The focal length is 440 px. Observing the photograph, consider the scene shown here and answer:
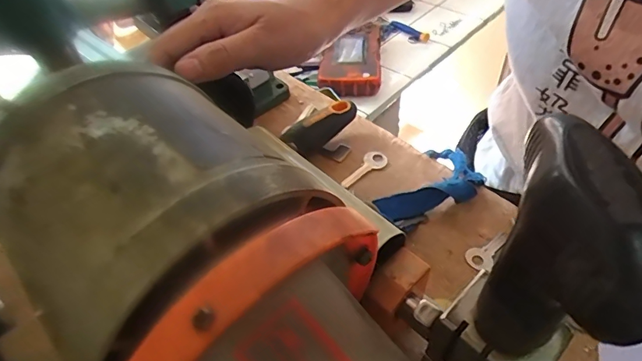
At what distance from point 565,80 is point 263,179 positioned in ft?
0.45

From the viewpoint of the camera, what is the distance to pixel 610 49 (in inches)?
6.03

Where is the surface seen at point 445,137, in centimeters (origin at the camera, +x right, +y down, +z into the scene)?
(44.4, -15.5, 156.9)

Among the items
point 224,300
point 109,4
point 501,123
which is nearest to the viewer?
point 224,300

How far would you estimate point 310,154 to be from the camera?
0.37m

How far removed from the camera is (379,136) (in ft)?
1.30

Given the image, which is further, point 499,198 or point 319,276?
point 499,198

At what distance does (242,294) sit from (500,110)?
0.29 m

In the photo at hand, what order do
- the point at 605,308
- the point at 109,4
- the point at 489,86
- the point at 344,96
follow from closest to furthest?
1. the point at 605,308
2. the point at 109,4
3. the point at 344,96
4. the point at 489,86

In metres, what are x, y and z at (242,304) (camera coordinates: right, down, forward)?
(-0.018, 0.029, 0.104)

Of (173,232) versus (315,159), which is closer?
(173,232)

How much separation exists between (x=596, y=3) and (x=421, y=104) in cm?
121.4

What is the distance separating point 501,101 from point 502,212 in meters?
0.09

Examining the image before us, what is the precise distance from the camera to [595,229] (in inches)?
3.04

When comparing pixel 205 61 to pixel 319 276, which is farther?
pixel 205 61

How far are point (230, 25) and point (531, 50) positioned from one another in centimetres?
15.6

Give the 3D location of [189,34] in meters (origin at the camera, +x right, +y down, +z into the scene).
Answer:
(-0.073, -0.081, 0.243)

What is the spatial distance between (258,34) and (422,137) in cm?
144.7

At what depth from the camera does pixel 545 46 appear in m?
0.19

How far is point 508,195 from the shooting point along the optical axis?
1.145ft

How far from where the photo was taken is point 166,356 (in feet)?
0.33

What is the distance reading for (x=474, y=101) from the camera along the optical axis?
1172 mm

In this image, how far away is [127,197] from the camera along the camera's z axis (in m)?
0.13
